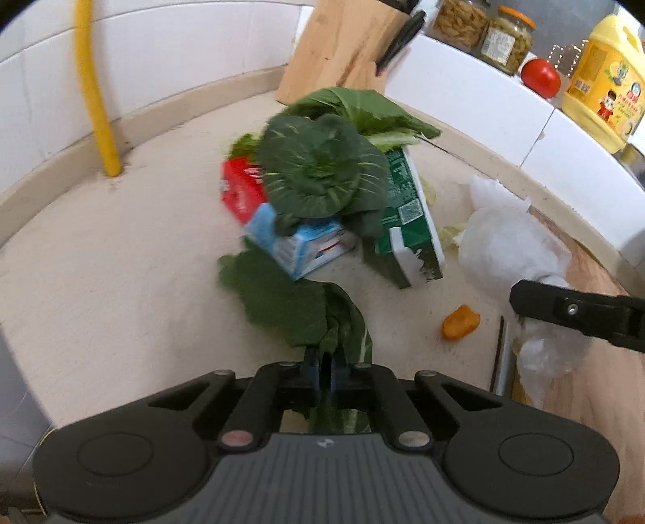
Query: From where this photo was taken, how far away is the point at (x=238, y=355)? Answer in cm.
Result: 17.4
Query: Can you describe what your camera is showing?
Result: A black gripper is at a pale counter with leafy greens piled over small red, blue and green cartons, while a crumpled plastic bag, jars, a tomato and a yellow bottle sit around them.
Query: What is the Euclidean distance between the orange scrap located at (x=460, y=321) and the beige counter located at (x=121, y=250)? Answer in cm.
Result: 26.6
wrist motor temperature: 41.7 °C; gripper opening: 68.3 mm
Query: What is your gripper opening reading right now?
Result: My gripper opening reads 68.3 mm.
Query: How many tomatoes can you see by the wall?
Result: Just one
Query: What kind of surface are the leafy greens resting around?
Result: They are on a pale beige countertop with white tiles behind it.
